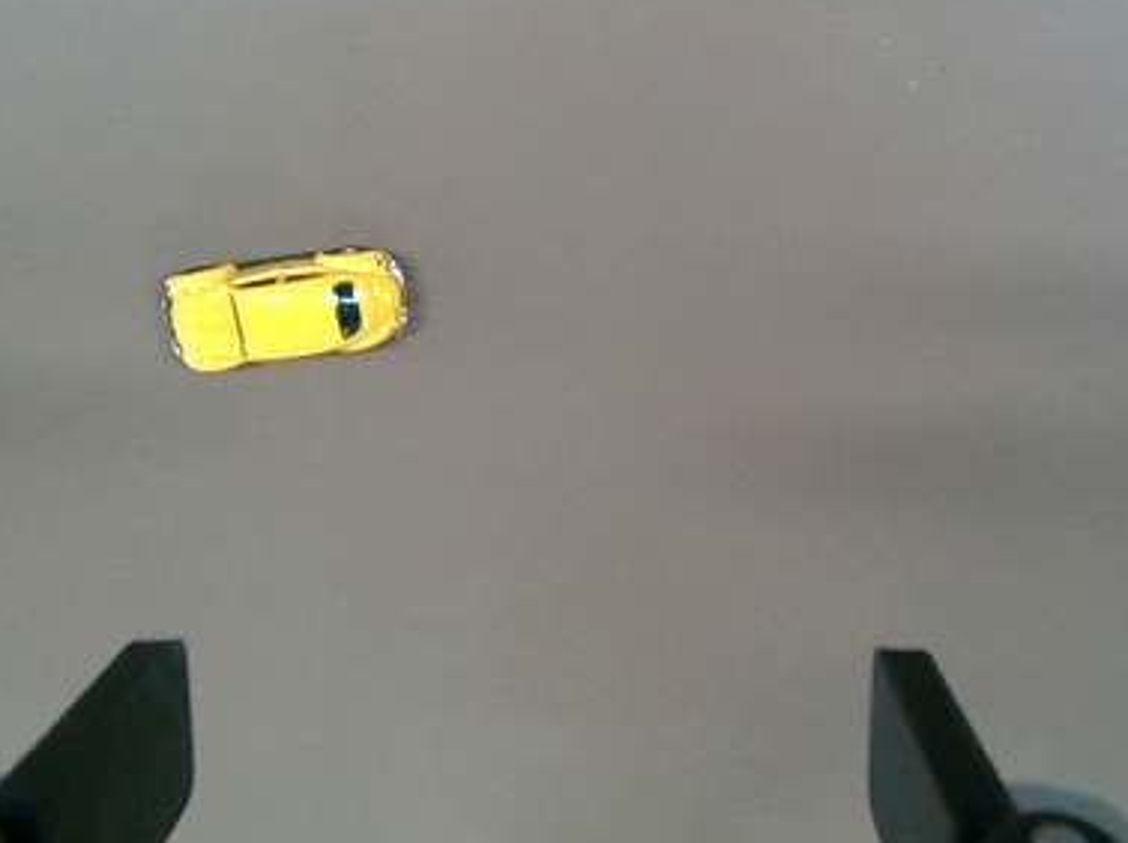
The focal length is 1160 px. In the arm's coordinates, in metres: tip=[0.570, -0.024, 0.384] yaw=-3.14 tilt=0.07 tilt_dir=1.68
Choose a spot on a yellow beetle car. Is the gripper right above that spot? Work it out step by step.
Yellow beetle car: pixel (342, 300)
Going straight down, the gripper lands at: (580, 232)
Offset right in the image ≈ -0.105 m
Offset up in the image ≈ -0.025 m
Image right, in the arm's axes = (cos(yaw), sin(yaw)) = (cos(-3.14), sin(-3.14)) = (-1.000, -0.002)
Image up, in the arm's axes = (-sin(yaw), cos(yaw)) = (0.002, -1.000)
Move = offset right × image right + offset up × image up = -0.105 × (-1.000, -0.002) + (-0.025) × (0.002, -1.000) = (0.105, 0.025) m
New position = tip + move = (0.570, -0.024) + (0.105, 0.025) = (0.675, 0.001) m
Length of the move = √(0.105² + 0.025²) = 0.108 m
Lined up (within 0.02 m)? 0.108 ≥ 0.02, so no
